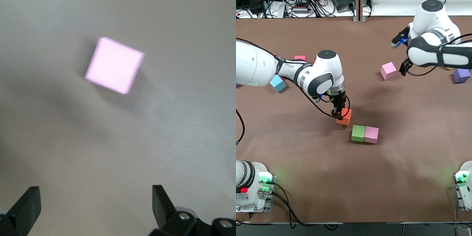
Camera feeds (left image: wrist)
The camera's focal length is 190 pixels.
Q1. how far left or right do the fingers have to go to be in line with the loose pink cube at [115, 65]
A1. Around 2.0 cm right.

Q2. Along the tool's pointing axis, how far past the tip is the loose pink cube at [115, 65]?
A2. I'd say 11.0 cm.

